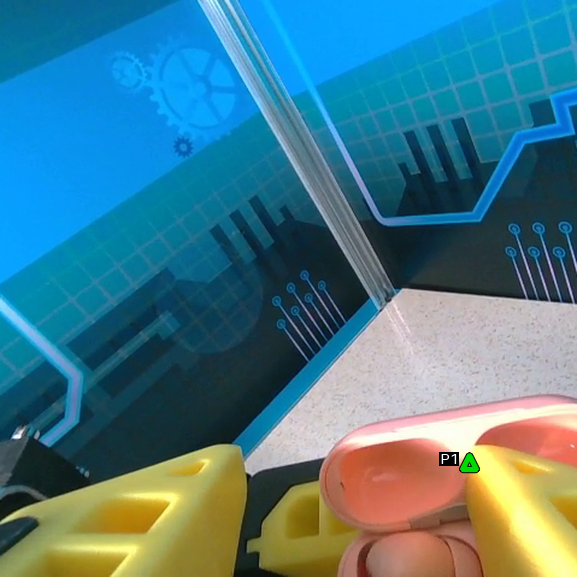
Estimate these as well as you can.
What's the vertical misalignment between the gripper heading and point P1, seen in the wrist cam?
0.001 m up.

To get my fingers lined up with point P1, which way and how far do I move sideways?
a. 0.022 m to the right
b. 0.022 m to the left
a.

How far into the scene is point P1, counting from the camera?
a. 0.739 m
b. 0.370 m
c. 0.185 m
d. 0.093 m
d.

